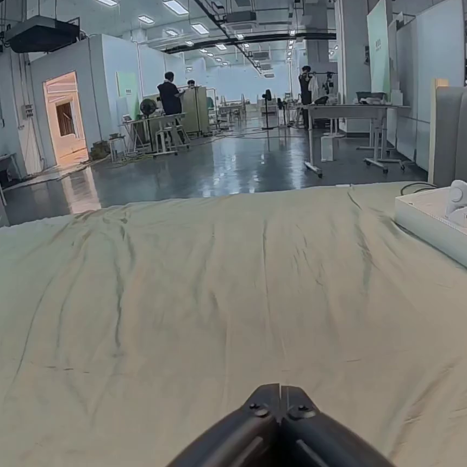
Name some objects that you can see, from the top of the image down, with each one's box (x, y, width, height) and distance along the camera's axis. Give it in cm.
- gray desk: [302, 104, 108, 73]; 314.7 cm
- gray desk: [150, 112, 40, 46]; 552.2 cm
- gray desk: [122, 115, 31, 41]; 583.5 cm

